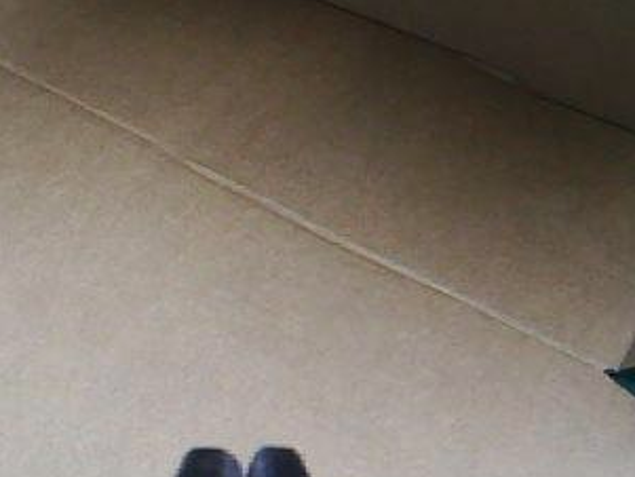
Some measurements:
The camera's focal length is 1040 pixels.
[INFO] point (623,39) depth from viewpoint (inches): 12.8
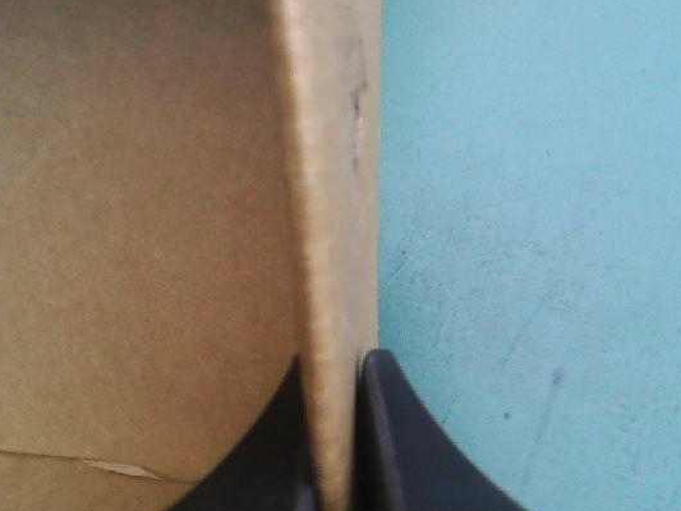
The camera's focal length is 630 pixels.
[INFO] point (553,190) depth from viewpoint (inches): 16.1
